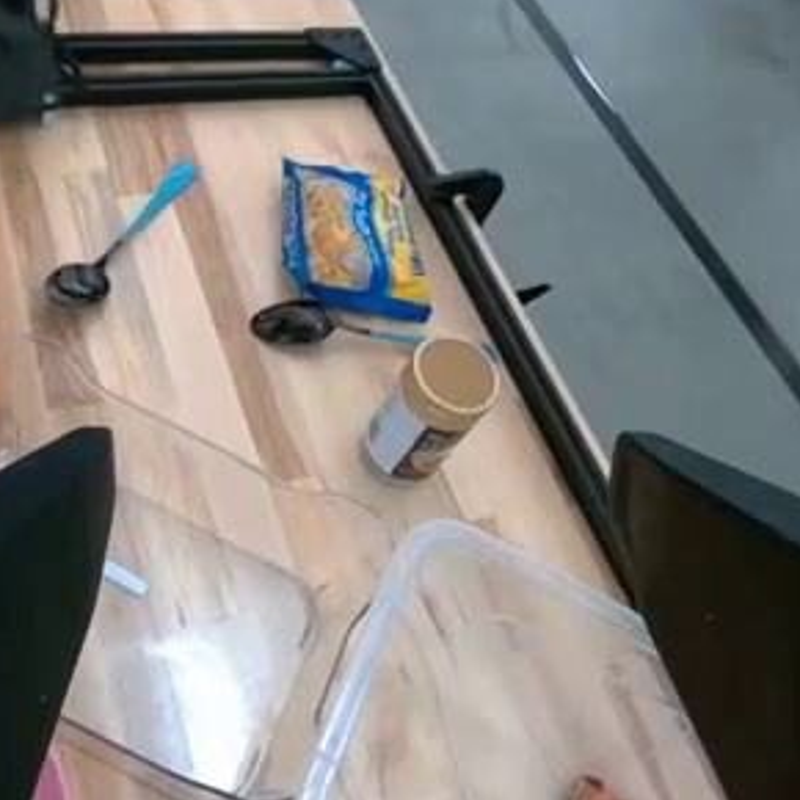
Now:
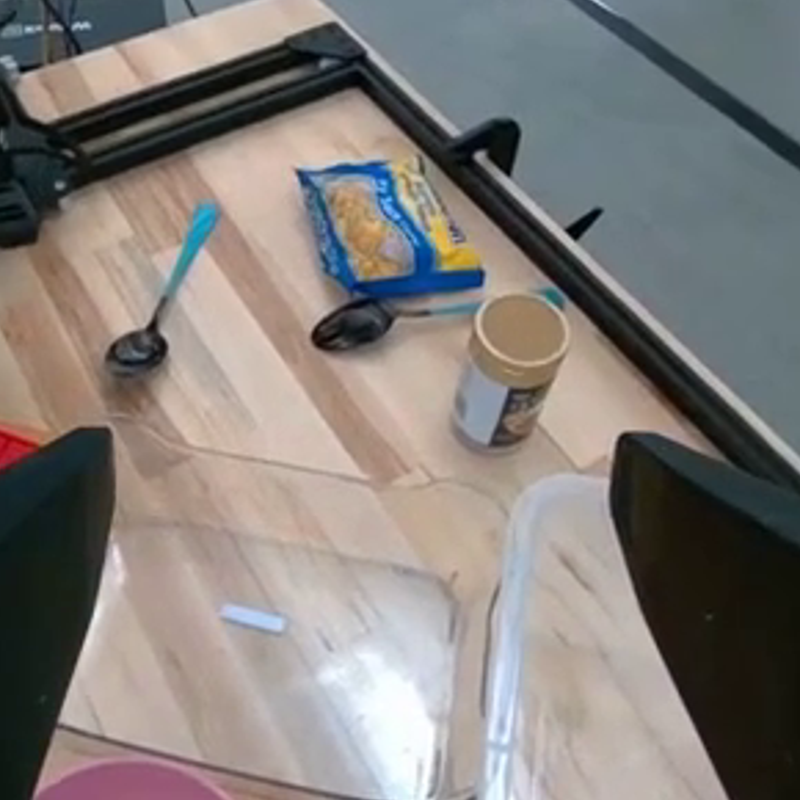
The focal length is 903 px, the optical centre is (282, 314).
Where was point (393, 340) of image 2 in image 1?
[327, 348]
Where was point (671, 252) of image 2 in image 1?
[595, 346]
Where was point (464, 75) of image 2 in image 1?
[456, 121]
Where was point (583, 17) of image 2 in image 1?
[581, 101]
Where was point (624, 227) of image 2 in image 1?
[562, 309]
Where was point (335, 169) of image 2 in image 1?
[320, 169]
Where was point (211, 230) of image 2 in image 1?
[183, 189]
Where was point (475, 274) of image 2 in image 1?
[422, 309]
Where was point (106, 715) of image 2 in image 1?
out of view
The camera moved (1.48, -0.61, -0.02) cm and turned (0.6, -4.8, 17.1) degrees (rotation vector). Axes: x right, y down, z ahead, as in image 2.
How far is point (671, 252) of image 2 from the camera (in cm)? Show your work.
In image 1: (595, 346)
Lens distortion: small
Without the rotation = (595, 346) rotated by (-0.6, 4.8, -17.1) degrees = (678, 249)
Parallax in x = 678 − 671 = 7 px, too small to triangulate
Depth by eye ≈ 196.2 cm
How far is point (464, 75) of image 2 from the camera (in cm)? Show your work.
In image 1: (456, 121)
Lens distortion: small
Without the rotation = (456, 121) rotated by (-0.6, 4.8, -17.1) degrees = (470, 73)
Parallax in x = 470 − 464 = 6 px, too small to triangulate
Depth by eye ≈ 235.4 cm
